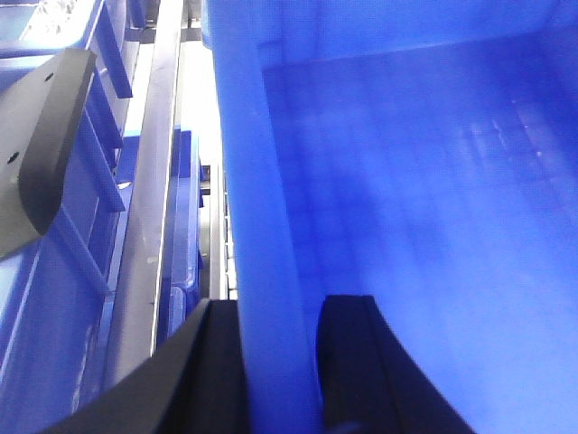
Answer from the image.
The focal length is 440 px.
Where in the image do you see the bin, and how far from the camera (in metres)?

(424, 200), 0.29 metres

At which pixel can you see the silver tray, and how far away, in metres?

no silver tray visible

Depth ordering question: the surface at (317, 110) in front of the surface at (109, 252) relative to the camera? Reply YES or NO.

YES

